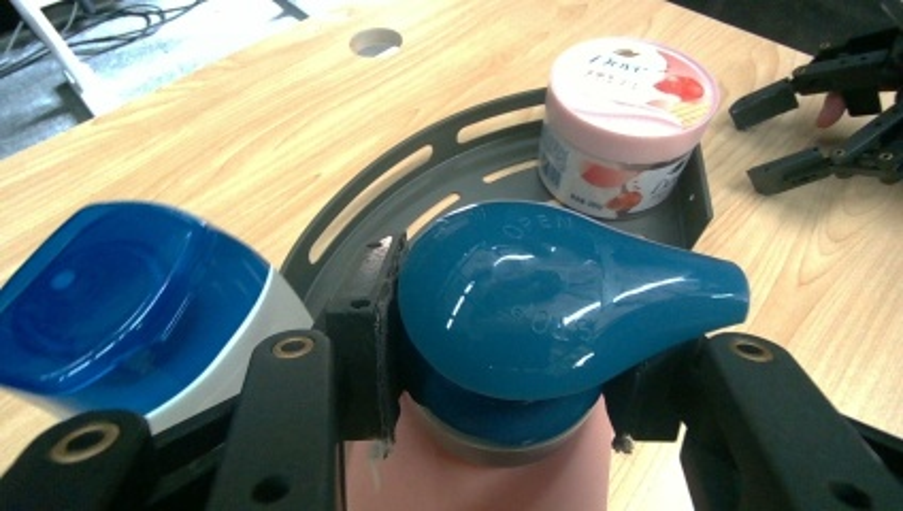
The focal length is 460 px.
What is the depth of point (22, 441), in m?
0.23
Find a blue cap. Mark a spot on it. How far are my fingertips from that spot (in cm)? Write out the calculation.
Where the fingertips would meet: pixel (491, 286), depth ≈ 11.4 cm
Blue cap: pixel (107, 294), depth ≈ 8.4 cm
Ahead = object depth − fingertip depth = 8.4 − 11.4 = -3.0 cm
Right of the fingertips ≈ -7.3 cm
Down from the fingertips ≈ 0.0 cm
Straight-line distance = √(ahead² + right² + down²) = √((-3.0)² + (-7.3)² + 0.0²) = 7.9 cm
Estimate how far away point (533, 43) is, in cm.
42.2
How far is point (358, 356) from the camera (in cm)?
7.6
